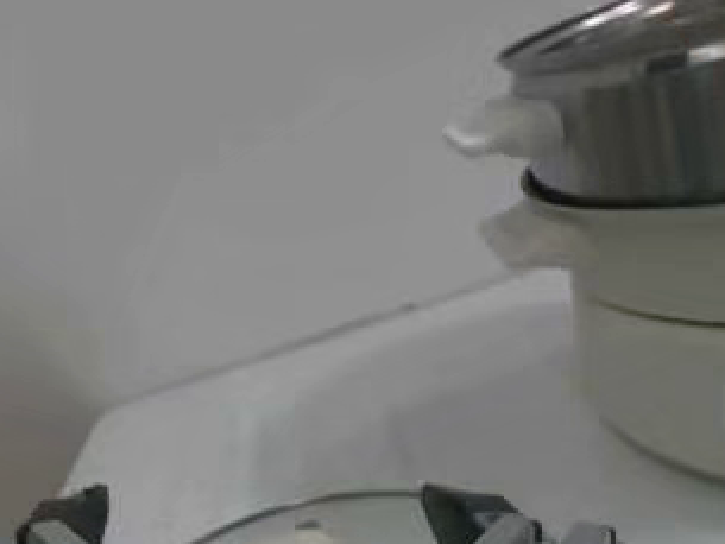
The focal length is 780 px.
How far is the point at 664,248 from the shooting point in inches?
14.21

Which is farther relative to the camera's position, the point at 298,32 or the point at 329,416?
the point at 298,32

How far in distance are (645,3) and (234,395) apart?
1.403 feet

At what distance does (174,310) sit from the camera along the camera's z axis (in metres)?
0.738

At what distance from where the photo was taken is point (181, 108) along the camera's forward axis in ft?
2.278

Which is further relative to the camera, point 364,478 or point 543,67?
point 364,478

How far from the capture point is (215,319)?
2.445 ft

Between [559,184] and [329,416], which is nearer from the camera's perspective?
[559,184]

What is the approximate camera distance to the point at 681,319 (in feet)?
1.226

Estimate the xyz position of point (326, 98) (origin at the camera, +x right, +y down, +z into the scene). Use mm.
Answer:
(-35, -153, 708)

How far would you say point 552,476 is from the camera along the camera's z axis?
442 mm

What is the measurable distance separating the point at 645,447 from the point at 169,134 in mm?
473

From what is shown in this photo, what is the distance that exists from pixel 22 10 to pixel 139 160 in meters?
0.164

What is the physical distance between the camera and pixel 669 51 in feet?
1.063

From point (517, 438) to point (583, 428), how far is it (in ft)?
0.124

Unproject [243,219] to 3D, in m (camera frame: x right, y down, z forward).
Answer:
(-0.112, -0.049, 0.726)

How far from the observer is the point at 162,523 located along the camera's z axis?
0.501 metres
